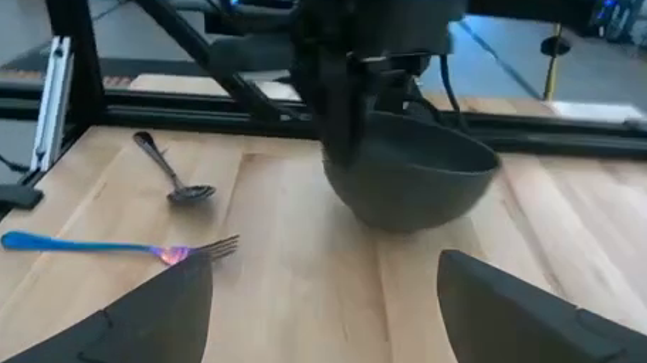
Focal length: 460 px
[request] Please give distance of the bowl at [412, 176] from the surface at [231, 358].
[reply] approximately 7.0 in
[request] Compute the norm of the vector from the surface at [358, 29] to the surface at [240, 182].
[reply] approximately 9.0 in
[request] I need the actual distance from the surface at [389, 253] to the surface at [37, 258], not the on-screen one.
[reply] approximately 11.4 in
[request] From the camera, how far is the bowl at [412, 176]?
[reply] approximately 13.4 in
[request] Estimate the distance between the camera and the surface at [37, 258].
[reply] approximately 13.8 in
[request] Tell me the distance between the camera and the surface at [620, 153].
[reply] approximately 22.7 in
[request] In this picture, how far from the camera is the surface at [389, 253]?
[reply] approximately 15.7 in
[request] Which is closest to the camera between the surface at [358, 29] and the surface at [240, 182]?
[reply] the surface at [358, 29]
